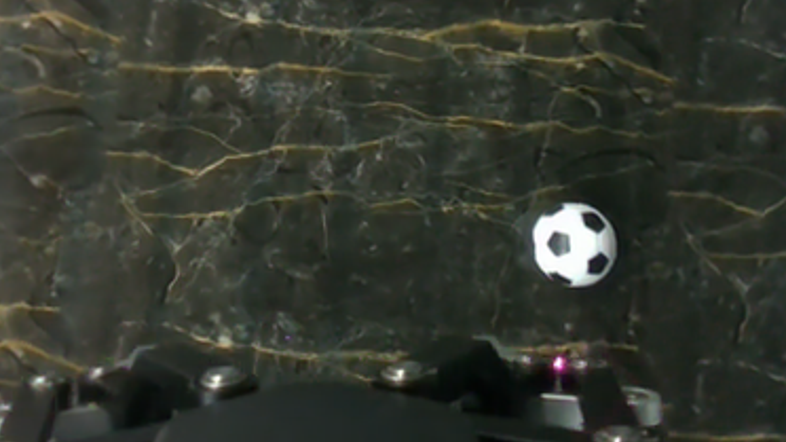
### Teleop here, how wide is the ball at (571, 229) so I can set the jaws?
3.4 centimeters.

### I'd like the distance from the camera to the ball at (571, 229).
40.3 centimeters.

